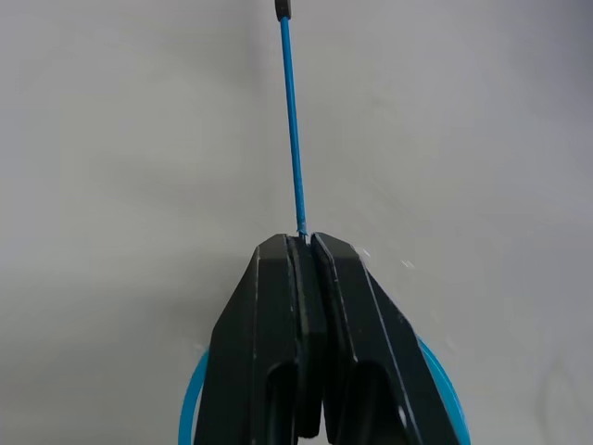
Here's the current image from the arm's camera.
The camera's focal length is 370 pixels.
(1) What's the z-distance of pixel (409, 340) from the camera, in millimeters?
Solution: 61mm or so.
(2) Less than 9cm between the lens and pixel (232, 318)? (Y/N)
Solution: Y
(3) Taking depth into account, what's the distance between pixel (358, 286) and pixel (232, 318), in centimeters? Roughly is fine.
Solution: About 2cm, straight-line.
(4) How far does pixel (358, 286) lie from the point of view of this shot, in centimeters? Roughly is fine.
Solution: I'd estimate 7cm.
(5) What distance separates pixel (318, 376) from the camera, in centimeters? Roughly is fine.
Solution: Roughly 6cm.
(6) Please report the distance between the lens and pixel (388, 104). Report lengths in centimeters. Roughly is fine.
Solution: The depth is 14cm.
